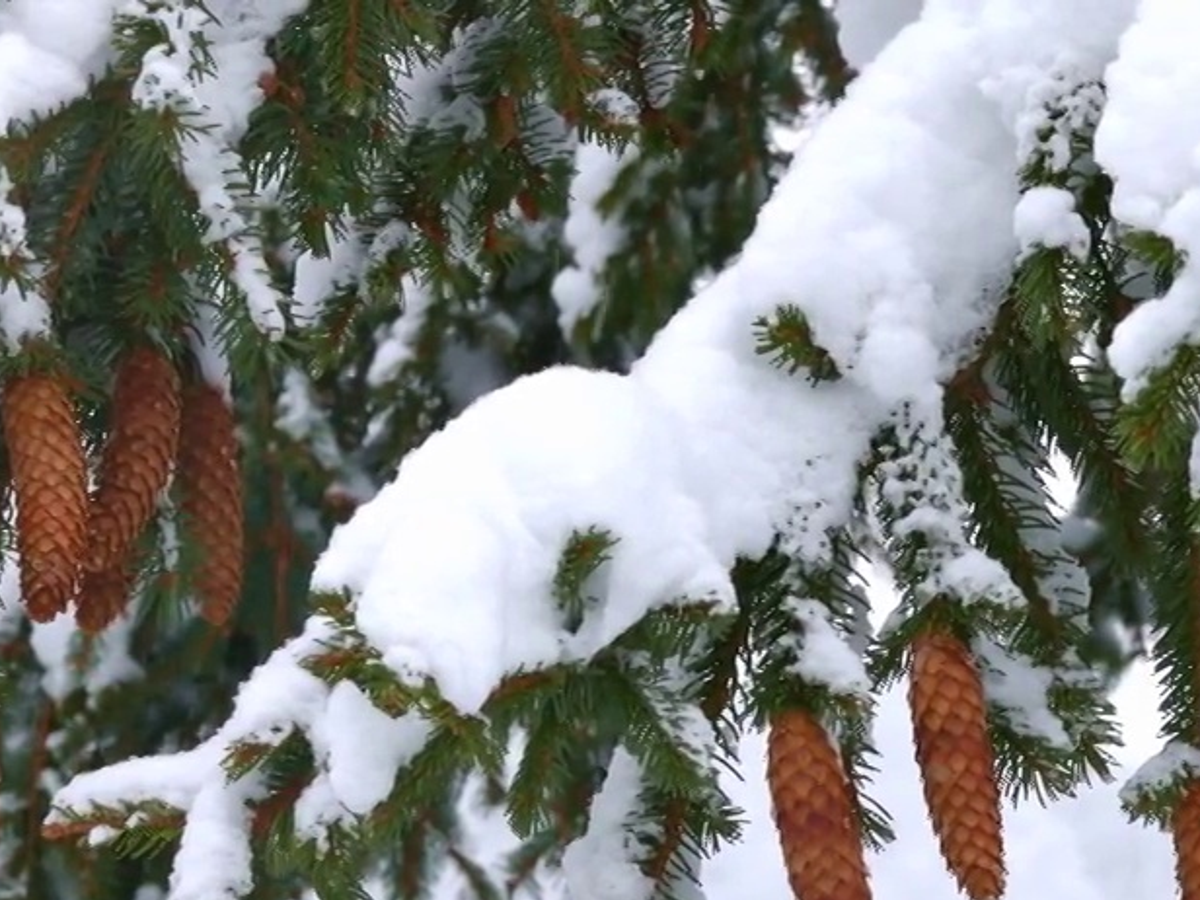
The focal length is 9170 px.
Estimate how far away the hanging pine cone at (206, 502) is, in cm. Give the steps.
Edge pixels: (201, 375), (215, 625)
Real size ≈ 10.1 cm
Size in the image = √((215 - 201)² + (625 - 375)²) = 250 px
Distance from the camera = focal length × real size / size in the image = 9170 × 10.1 / 250 = 370.5 cm
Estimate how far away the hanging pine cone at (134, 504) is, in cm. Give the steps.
Edge pixels: (151, 344), (94, 632)
Real size ≈ 11.5 cm
Size in the image = √((151 - 94)² + (632 - 344)²) = 294 px
Distance from the camera = focal length × real size / size in the image = 9170 × 11.5 / 294 = 358.7 cm
